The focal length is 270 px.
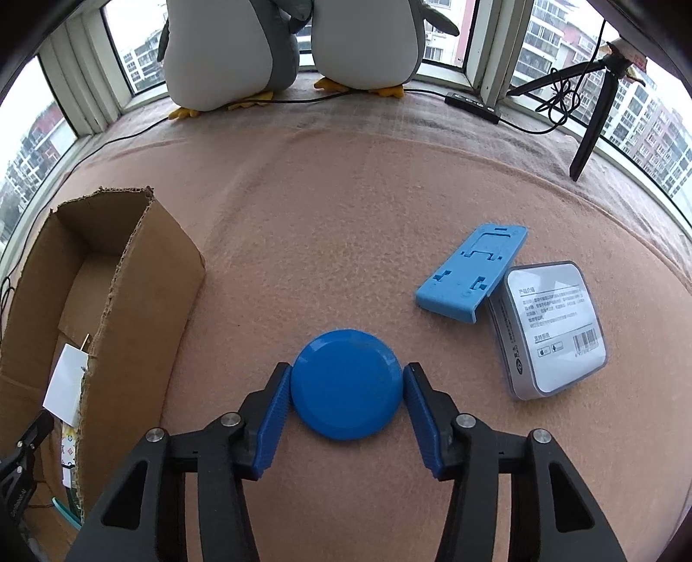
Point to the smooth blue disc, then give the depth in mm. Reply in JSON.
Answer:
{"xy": [347, 385], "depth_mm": 110}

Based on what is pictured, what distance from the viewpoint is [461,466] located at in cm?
6.2

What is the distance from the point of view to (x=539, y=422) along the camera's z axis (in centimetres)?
11.1

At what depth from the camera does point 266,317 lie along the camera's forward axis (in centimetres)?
13.7

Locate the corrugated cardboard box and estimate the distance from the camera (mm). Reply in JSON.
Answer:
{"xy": [143, 277], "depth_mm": 88}

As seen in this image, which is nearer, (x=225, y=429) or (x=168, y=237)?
(x=225, y=429)

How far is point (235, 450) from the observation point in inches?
2.63

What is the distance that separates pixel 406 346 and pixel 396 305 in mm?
22

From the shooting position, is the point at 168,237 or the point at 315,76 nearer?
the point at 168,237

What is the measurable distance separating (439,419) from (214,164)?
0.24 meters

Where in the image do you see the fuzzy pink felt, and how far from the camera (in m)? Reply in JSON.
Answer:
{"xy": [346, 216], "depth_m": 0.163}

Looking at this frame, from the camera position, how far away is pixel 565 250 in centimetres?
15.6

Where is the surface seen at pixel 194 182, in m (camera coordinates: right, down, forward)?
(-0.129, -0.099, 0.183)

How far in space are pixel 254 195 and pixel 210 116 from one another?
7.44 inches

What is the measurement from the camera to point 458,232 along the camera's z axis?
6.24 inches

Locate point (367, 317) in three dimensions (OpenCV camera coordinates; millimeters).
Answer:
(10, 9, 137)

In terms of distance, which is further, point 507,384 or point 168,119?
point 168,119

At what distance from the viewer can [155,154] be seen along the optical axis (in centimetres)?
21.2

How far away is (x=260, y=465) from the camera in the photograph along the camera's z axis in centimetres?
6.5

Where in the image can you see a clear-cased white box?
[552, 329]

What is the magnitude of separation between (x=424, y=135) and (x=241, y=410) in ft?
0.82
